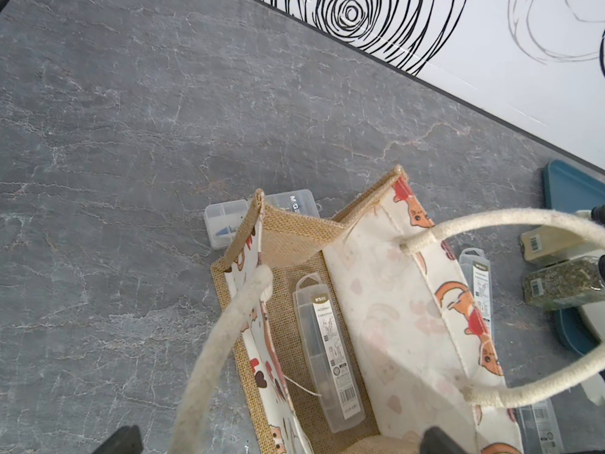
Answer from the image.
### how far ahead of the gripper tips is the canvas bag at (x=374, y=309) along its axis
201 millimetres.

### How should I move, left or right, to get my gripper in line with the canvas bag at (x=374, y=309)?
Right.

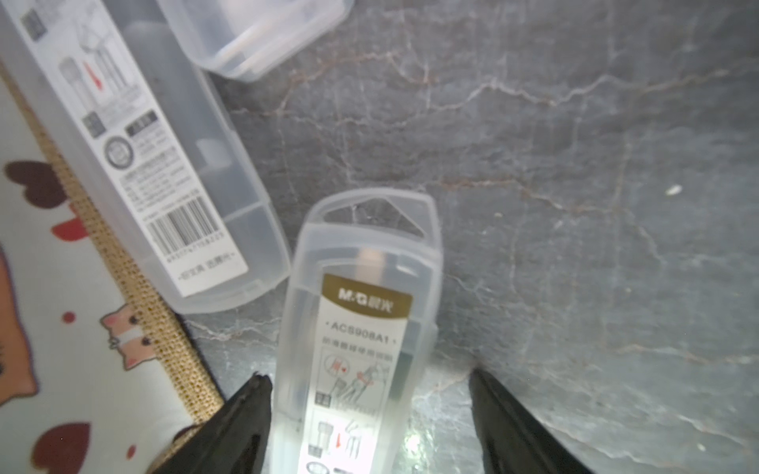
### how far ahead of the gripper tips is the barcoded case at (x=164, y=164) along its axis
6 millimetres.

### How should I move, left or right, to get my gripper in line with the barcoded case at (x=164, y=164)?
Left.

